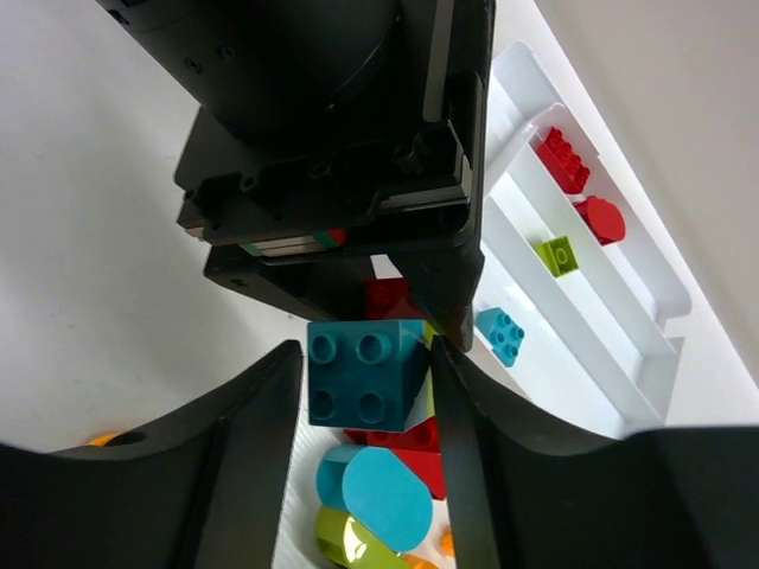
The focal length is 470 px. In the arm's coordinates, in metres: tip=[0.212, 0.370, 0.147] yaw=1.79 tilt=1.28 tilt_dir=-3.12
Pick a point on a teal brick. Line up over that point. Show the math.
Teal brick: pixel (361, 377)
Going straight down, the gripper lands at: (365, 348)
Gap right in the picture ≈ -0.008 m
Gap up in the picture ≈ -0.012 m
Picture right, in the arm's axes = (cos(yaw), sin(yaw)) = (cos(1.79), sin(1.79)) = (-0.217, 0.976)
Picture up, in the arm's axes = (-sin(yaw), cos(yaw)) = (-0.976, -0.217)
Move = gap right × picture right + gap up × picture up = -0.008 × (-0.217, 0.976) + (-0.012) × (-0.976, -0.217) = (0.013, -0.005) m
New position = tip + move = (0.212, 0.370) + (0.013, -0.005) = (0.225, 0.365) m
Distance to move = √(0.013² + (-0.005)²) = 0.014 m
Lined up before the move (within 0.02 m)? 0.014 < 0.02, so yes
